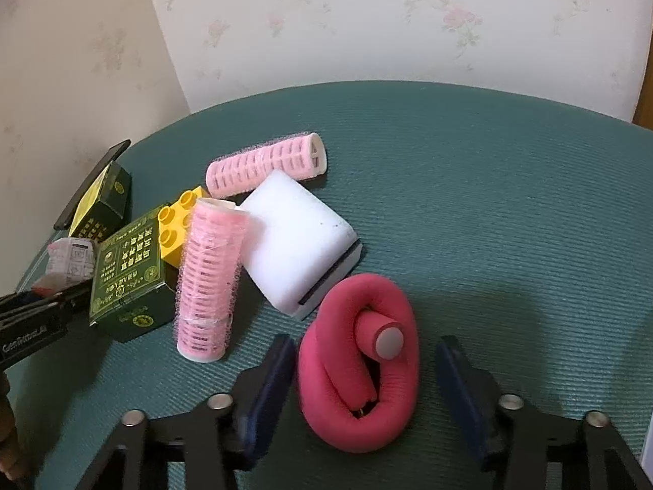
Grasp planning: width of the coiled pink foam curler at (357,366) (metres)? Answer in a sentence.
A grasp on the coiled pink foam curler at (357,366) requires a jaw opening of about 0.043 m.

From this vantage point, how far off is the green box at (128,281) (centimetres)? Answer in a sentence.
Relative to the camera, the green box at (128,281) sits at a depth of 12.5 cm.

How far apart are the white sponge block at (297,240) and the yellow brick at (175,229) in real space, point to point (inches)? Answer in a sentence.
The estimated distance from the yellow brick at (175,229) to the white sponge block at (297,240) is 2.6 in.

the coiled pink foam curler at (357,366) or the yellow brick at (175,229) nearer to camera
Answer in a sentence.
Of the coiled pink foam curler at (357,366) and the yellow brick at (175,229), the lower depth value goes to the coiled pink foam curler.

